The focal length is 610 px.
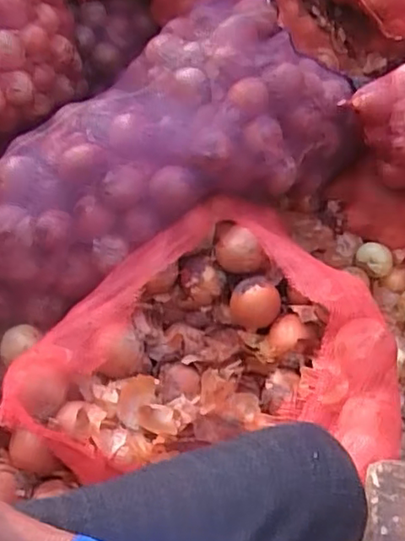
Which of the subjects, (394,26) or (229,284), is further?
(394,26)

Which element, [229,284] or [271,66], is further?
[271,66]

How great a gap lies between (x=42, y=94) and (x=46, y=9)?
18.4cm

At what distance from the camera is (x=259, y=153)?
105.4 cm

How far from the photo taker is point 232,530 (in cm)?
45.6

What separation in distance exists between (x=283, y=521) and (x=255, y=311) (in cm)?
55.8

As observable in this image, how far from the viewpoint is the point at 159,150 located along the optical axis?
1018 millimetres

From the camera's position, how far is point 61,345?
868mm

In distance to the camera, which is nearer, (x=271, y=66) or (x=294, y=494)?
(x=294, y=494)

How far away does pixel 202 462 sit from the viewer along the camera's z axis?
1.582ft

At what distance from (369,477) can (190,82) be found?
2.456 ft

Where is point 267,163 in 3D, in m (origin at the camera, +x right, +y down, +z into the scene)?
(0.111, -0.185, 1.047)

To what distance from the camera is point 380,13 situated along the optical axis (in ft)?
5.77

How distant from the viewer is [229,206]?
3.576 feet

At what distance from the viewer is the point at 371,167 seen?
1204 mm

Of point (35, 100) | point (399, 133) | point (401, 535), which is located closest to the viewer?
point (401, 535)

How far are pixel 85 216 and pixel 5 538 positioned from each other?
0.63 metres

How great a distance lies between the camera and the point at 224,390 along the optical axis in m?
0.91

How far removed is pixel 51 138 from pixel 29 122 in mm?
160

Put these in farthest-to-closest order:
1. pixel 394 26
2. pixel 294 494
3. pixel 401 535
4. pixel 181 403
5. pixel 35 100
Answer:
pixel 394 26 > pixel 35 100 > pixel 181 403 > pixel 401 535 > pixel 294 494

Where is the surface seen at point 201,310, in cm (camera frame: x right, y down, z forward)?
(-0.2, 6.6, 102.0)

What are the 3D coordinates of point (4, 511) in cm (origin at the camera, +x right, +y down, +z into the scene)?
(-13.9, 16.9, 43.5)

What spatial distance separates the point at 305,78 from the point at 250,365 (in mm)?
603
